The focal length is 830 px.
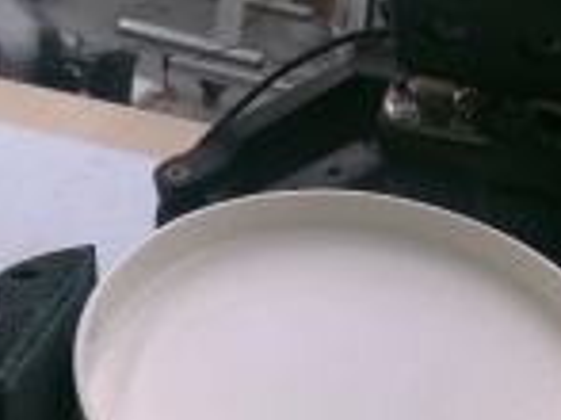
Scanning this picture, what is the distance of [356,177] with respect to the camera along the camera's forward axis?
17.4 cm

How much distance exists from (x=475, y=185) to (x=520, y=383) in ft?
0.301

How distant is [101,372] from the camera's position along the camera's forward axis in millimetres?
86

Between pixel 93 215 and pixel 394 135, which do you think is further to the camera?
pixel 93 215

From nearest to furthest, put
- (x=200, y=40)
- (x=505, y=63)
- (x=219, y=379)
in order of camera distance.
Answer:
1. (x=219, y=379)
2. (x=505, y=63)
3. (x=200, y=40)

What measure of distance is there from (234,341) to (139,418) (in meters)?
0.015

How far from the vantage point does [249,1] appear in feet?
11.047

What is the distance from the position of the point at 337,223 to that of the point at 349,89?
0.263ft

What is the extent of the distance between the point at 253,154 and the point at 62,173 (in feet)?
0.973

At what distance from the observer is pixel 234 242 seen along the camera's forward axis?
10.8cm

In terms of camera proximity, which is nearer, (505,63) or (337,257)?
(337,257)

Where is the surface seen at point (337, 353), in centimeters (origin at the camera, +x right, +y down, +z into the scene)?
(0.6, 1.6, 9.1)

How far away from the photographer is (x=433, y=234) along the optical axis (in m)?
0.109

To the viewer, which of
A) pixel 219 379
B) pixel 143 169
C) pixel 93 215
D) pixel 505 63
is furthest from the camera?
pixel 143 169

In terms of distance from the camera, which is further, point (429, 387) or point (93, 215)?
point (93, 215)

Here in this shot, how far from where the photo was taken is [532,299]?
3.89 inches

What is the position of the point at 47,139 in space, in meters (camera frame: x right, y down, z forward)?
(-0.138, -0.041, 0.493)

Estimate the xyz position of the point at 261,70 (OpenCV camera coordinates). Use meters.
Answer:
(-0.062, -0.428, 2.651)

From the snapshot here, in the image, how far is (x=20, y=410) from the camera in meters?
0.075

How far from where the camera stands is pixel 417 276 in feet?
0.336

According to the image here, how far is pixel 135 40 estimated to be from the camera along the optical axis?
2737 millimetres

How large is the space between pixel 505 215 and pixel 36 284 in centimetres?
10.9

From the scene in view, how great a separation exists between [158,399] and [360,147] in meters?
0.107
